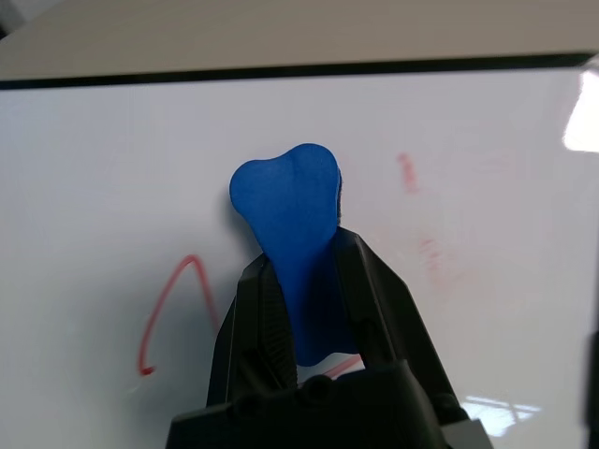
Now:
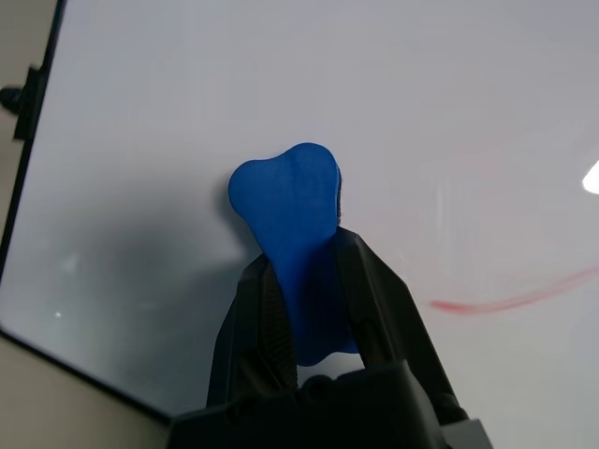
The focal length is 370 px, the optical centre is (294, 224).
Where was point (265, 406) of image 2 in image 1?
on the gripper
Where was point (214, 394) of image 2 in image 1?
on the gripper
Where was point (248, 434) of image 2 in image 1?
on the gripper
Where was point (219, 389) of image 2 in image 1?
on the gripper
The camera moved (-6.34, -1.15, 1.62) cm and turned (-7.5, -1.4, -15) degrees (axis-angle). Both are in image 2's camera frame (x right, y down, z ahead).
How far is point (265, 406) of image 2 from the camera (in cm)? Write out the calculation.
Match in image 1: it moves with the camera, so can't triangulate
Depth by eye ~ 6.7 cm
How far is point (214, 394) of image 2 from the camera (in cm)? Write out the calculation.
Match in image 1: it moves with the camera, so can't triangulate
Depth by eye ~ 8.4 cm
